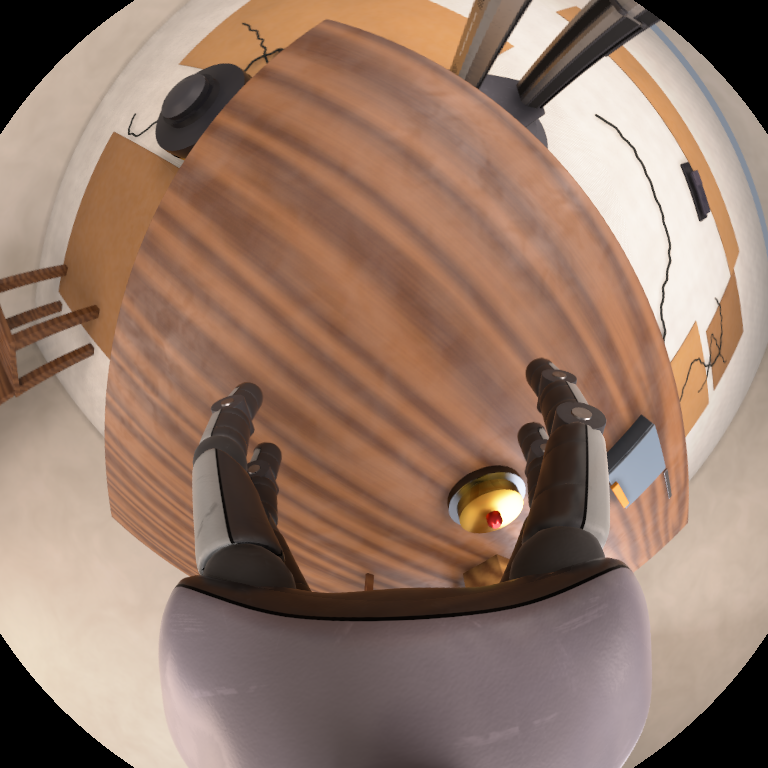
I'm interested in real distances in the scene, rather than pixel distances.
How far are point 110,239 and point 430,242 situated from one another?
172.3cm

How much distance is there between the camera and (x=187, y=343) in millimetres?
263

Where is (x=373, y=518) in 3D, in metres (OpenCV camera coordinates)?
(-0.015, 0.191, 0.361)

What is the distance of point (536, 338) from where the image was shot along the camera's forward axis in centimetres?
25.7

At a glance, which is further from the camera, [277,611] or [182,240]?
[182,240]

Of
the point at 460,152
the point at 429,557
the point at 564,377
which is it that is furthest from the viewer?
the point at 429,557

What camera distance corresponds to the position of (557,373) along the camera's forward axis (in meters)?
0.10

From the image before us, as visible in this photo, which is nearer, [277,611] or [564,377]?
[277,611]

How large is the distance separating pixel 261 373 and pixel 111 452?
1.456 ft

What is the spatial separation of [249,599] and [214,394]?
1.048ft

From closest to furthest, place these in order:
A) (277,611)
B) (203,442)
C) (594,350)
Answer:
(277,611), (203,442), (594,350)

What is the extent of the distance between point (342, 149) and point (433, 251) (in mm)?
133

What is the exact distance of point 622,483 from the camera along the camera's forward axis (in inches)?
11.91

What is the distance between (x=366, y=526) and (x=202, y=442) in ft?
1.15

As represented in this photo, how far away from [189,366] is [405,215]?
290 mm

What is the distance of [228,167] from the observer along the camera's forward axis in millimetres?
188

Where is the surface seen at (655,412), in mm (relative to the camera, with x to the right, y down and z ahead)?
(442, 46, 292)

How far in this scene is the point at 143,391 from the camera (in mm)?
289

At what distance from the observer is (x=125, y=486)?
0.38 meters

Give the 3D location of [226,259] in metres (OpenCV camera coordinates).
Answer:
(-0.159, -0.126, 0.228)

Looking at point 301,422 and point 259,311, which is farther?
point 301,422

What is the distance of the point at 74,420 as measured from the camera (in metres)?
1.14

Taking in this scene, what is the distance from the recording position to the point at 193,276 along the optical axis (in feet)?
0.77
